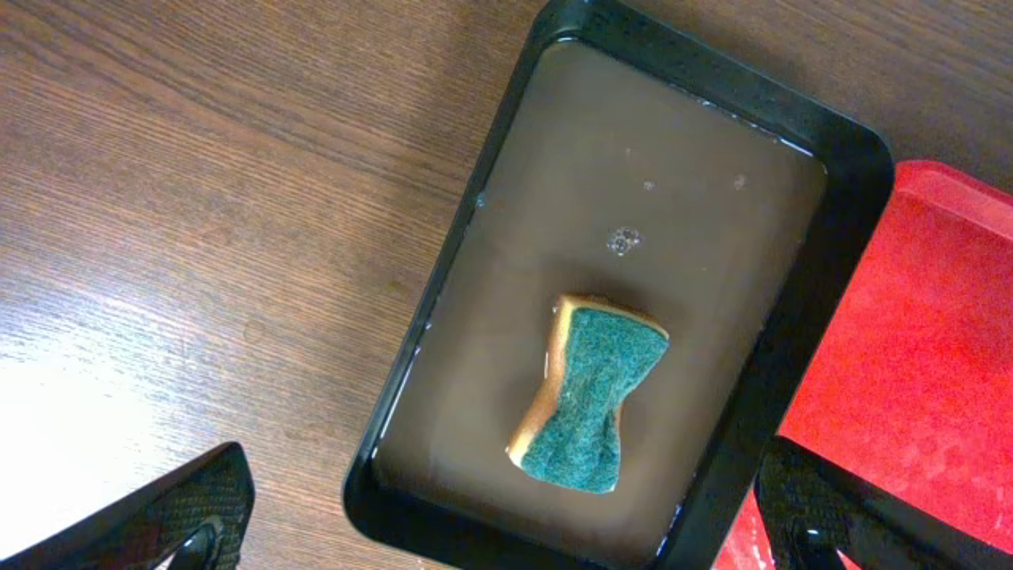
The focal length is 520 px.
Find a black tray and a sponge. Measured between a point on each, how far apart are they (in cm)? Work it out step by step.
Black tray: at (402, 521), depth ≈ 26.2 cm
Sponge: at (607, 339), depth ≈ 25.0 cm
Gap in the image plane ≈ 13.9 cm
Depth gap = 26.2 - 25.0 = 1.2 cm
Distance = √(gap in the image plane² + depth gap²) = √(13.9² + 1.2²) = 14.0 cm
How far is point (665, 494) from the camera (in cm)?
29.0
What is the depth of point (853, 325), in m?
0.290
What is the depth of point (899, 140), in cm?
28.5
